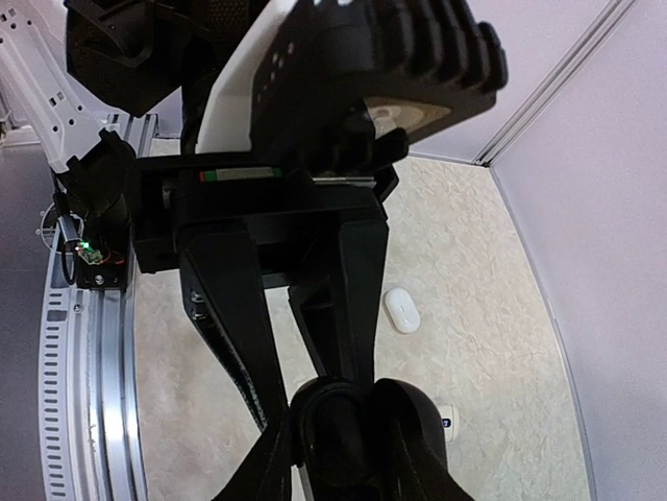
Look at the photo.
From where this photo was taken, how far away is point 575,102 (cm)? The camera is 55.3 cm from point 575,102.
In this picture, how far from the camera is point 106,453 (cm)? Somewhere near 29.3 cm.
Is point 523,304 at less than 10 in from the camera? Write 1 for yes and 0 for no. 0
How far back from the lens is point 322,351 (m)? 0.137 m.
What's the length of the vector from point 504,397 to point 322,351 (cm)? I'd say 49.0 cm.
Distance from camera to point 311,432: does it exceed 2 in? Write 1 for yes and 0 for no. 1
